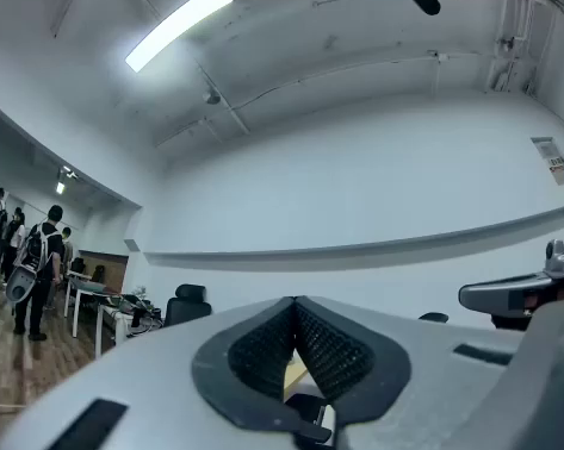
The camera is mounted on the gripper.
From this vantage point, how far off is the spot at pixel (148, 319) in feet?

About 4.8 feet

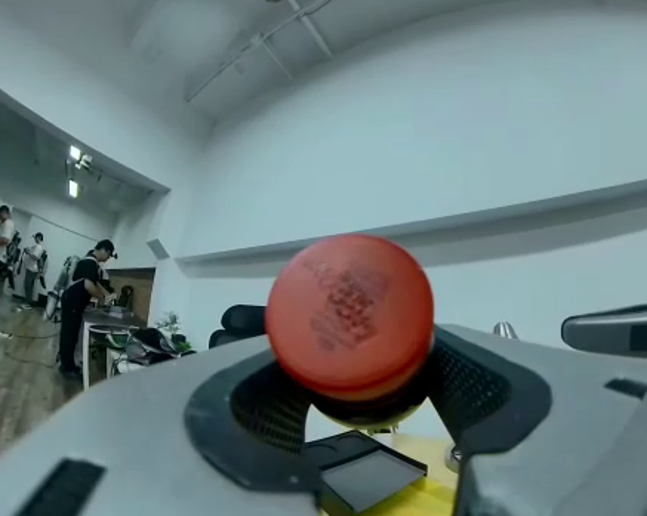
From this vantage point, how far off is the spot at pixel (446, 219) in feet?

About 2.6 feet

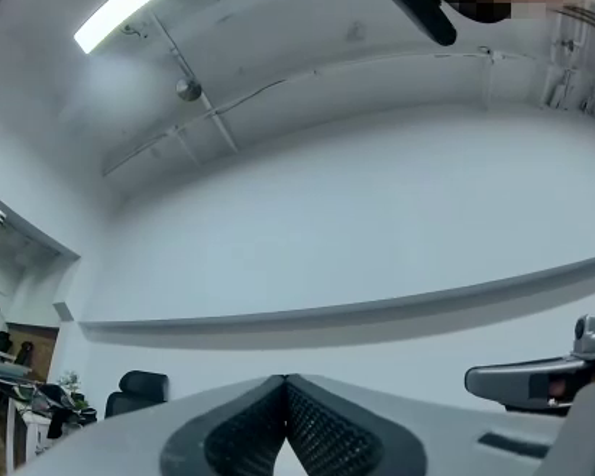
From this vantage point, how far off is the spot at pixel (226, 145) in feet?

About 6.8 feet

